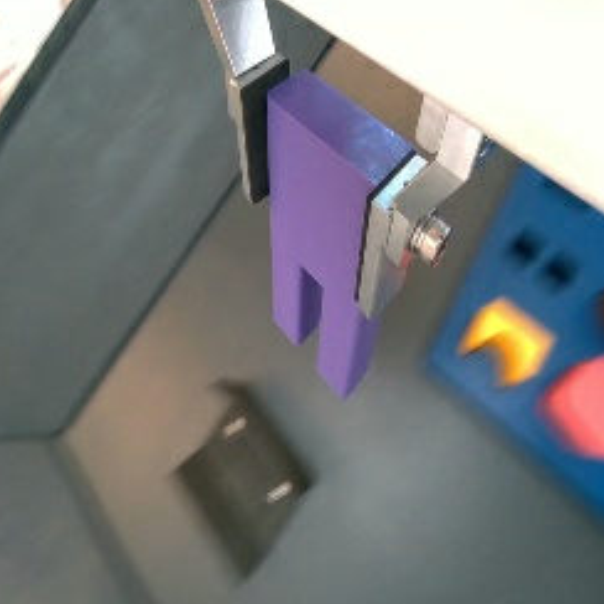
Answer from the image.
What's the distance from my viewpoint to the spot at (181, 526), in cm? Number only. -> 45.2
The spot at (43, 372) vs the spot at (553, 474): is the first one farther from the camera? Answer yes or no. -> yes
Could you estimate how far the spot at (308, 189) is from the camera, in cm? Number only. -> 14.5
